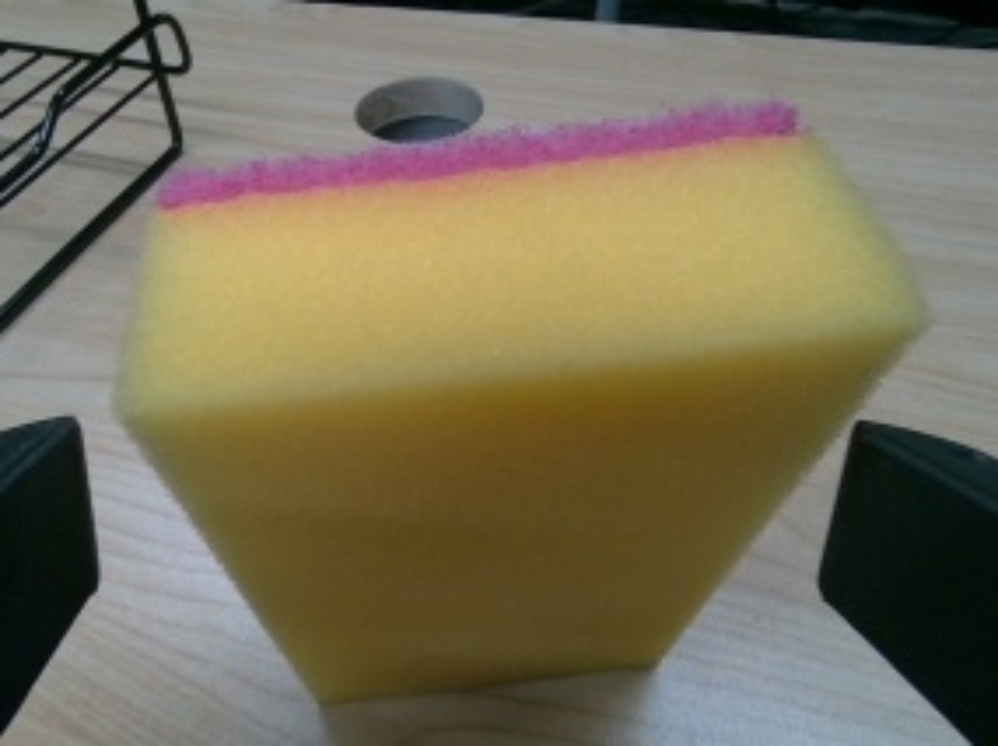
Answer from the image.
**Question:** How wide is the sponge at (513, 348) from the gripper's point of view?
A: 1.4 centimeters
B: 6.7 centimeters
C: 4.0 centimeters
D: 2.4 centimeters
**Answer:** B

